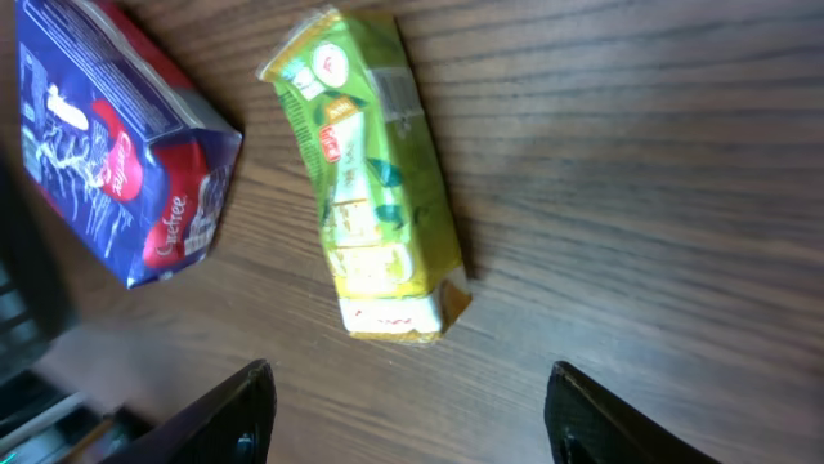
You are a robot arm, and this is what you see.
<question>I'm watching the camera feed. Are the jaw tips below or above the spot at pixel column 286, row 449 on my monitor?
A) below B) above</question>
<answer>B</answer>
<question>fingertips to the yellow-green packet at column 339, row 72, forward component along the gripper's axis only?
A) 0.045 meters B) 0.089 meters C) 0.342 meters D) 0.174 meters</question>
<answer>B</answer>
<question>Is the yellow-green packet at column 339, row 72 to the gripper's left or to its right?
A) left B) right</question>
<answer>A</answer>
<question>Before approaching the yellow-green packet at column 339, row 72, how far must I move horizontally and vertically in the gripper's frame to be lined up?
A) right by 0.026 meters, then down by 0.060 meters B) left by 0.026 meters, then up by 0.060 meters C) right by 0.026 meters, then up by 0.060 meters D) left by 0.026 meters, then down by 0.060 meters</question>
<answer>B</answer>
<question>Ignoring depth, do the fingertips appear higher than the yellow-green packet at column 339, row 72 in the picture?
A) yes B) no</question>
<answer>B</answer>
